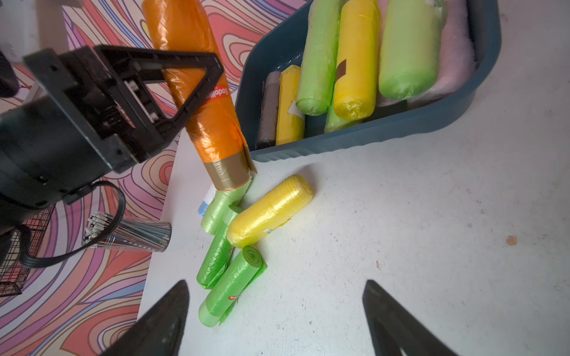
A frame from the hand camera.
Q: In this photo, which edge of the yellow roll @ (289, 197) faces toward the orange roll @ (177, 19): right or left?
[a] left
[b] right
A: [a]
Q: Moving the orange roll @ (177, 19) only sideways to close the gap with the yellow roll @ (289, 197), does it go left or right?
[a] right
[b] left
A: [a]
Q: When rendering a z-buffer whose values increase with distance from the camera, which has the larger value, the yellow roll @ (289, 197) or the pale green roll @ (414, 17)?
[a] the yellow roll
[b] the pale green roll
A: [a]
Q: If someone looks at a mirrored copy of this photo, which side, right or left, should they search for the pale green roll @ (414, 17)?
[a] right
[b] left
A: [b]
